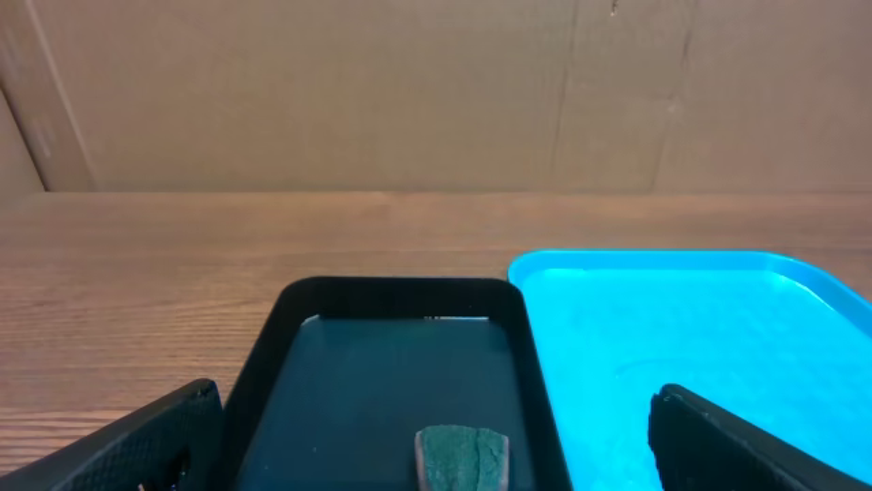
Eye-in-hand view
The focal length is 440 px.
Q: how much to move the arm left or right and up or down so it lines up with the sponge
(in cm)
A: right by 1.3 / down by 13.3
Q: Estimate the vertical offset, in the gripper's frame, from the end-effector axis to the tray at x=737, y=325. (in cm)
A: down by 15.1
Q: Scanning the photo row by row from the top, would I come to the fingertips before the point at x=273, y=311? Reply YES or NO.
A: NO
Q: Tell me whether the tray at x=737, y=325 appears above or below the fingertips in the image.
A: above
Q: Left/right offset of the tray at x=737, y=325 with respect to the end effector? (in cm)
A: right by 25.3
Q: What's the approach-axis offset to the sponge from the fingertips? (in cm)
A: 9.4
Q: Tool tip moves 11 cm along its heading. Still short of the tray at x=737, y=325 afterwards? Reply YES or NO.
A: YES
